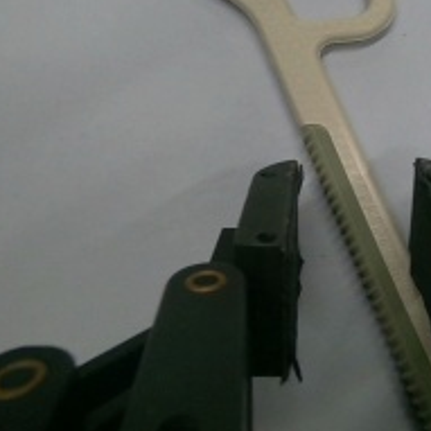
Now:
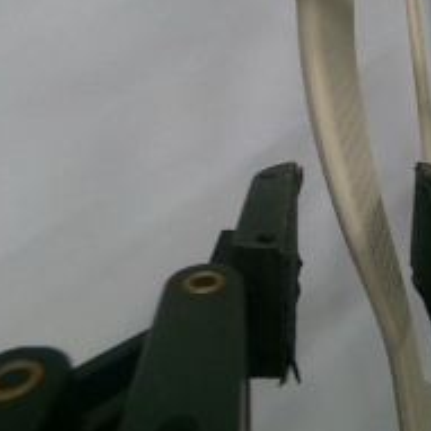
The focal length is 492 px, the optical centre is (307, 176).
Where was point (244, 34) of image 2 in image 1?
out of view
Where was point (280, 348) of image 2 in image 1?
on the gripper
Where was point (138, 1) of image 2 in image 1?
out of view
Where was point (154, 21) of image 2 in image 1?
out of view
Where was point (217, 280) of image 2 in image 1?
on the gripper
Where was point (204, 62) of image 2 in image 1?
out of view
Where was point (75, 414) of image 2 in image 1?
on the gripper
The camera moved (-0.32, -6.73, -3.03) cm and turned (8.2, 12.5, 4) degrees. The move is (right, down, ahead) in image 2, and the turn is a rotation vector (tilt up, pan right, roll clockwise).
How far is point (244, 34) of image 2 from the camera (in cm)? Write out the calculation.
Match in image 1: out of view, so can't triangulate
Depth ≈ 21.5 cm
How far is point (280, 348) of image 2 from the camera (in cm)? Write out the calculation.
Match in image 1: it moves with the camera, so can't triangulate
Depth ≈ 7.9 cm
